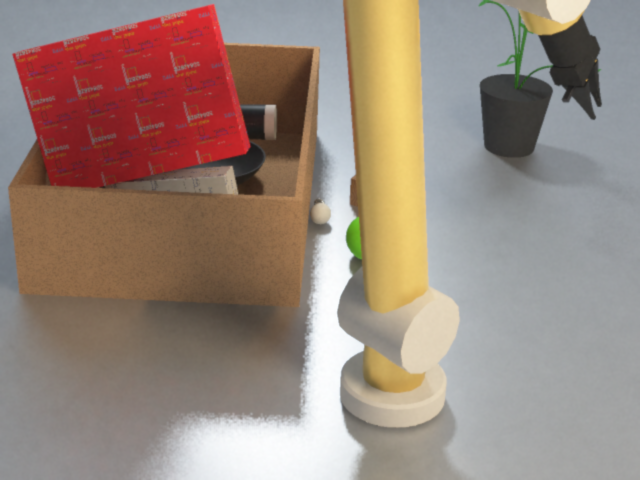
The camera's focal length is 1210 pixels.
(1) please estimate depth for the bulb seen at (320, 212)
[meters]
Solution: By my estimate, the bulb seen at (320, 212) is 1.91m from the camera.
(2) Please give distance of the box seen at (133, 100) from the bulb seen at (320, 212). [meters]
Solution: The box seen at (133, 100) and the bulb seen at (320, 212) sit about 0.36m from each other.
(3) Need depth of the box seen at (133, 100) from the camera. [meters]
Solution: The box seen at (133, 100) lies at roughly 1.73m from the camera.
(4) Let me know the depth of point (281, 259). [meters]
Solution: The distance between the camera and point (281, 259) comes out to 1.68m.
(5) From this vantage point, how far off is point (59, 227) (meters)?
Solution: The distance between the lens and point (59, 227) is 1.66m.
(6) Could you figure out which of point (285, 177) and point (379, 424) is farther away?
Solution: Of point (285, 177) and point (379, 424), the more remote from the camera is point (285, 177).
